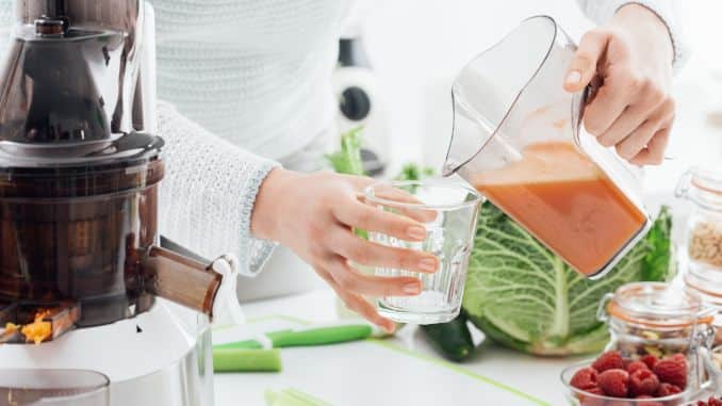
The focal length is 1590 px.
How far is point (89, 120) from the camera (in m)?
0.87
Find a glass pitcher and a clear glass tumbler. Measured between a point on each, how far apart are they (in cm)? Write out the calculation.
Glass pitcher: at (543, 150), depth ≈ 106.9 cm
Clear glass tumbler: at (439, 241), depth ≈ 107.9 cm
Difference across the image ≈ 9.3 cm
Depth difference = 107.9 - 106.9 = 1.0 cm
Straight-line distance = √(difference across the image² + depth difference²) = √(9.3² + 1.0²) = 9.4 cm
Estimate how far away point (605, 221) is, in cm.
110.3
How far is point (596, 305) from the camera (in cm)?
133.8
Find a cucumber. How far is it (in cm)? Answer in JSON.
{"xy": [450, 339], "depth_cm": 133.3}
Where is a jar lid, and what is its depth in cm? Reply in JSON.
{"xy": [658, 306], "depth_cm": 124.7}
